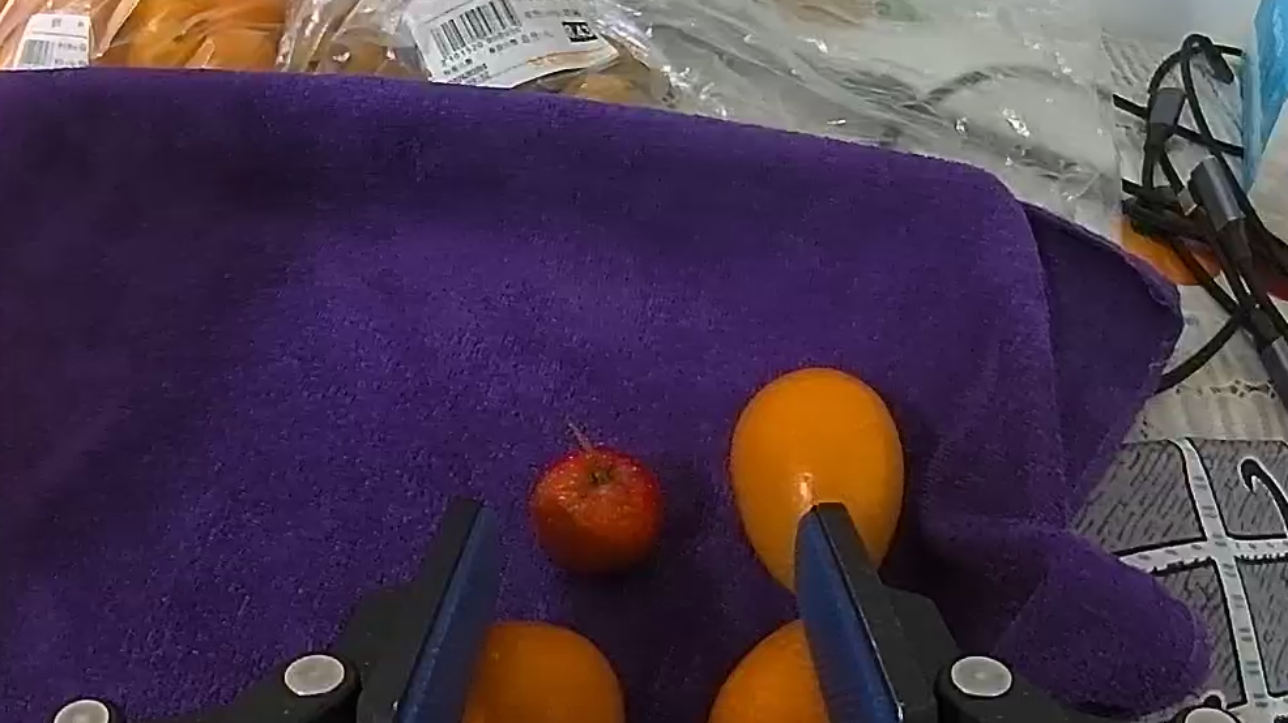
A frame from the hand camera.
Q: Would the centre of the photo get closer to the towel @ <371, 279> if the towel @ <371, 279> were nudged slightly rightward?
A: yes
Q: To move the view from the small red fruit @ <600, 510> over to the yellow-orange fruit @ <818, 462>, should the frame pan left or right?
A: right
